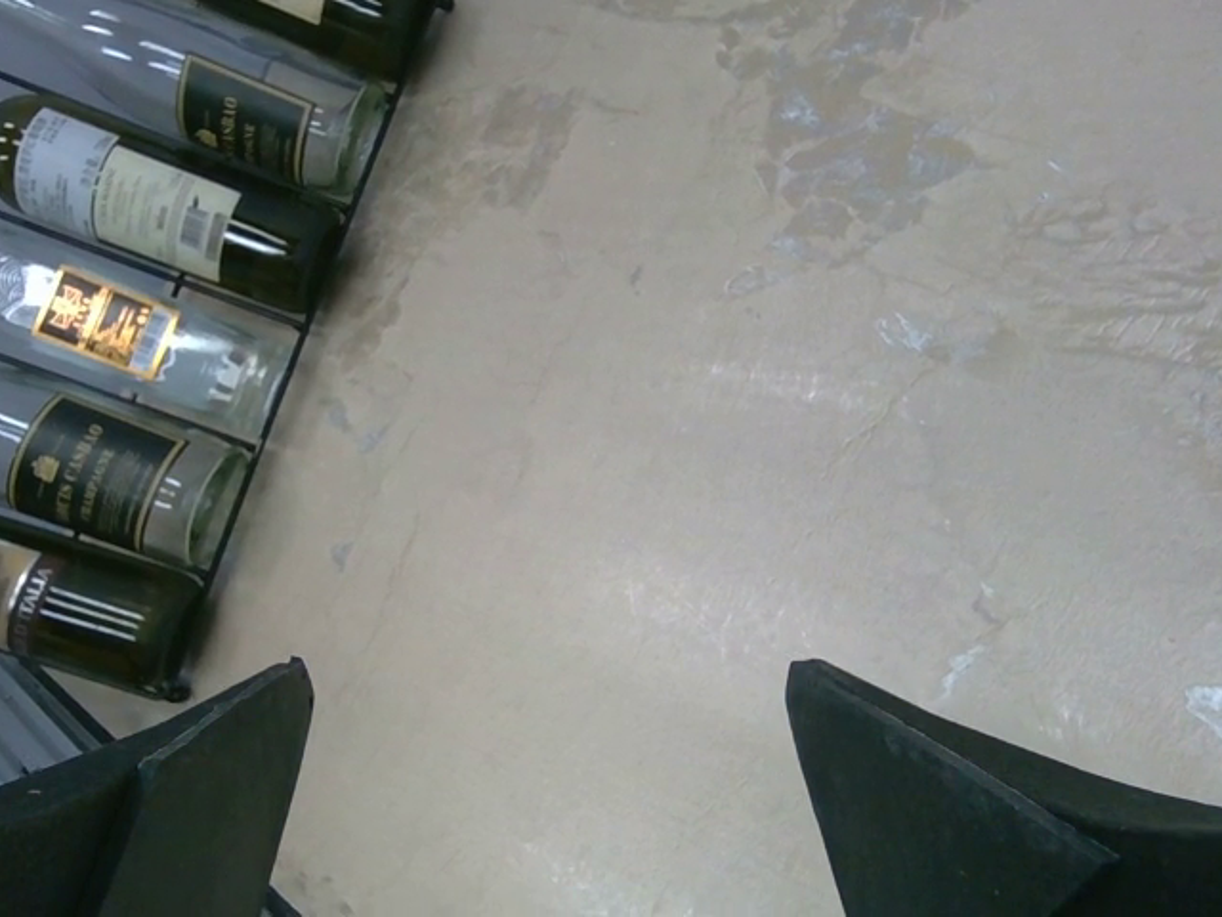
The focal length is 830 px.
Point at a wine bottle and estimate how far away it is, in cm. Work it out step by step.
Location: (132, 191)
Endpoints: (65, 232), (108, 116)
Apparent size = √((108 − 65)² + (232 − 116)²) = 124 px
Physical size ≈ 7.6 cm
Depth = focal length × physical size ÷ apparent size = 830 × 7.6 ÷ 124 = 50.9 cm
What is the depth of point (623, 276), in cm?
42.7
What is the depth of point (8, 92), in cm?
52.6
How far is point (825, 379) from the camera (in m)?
0.351
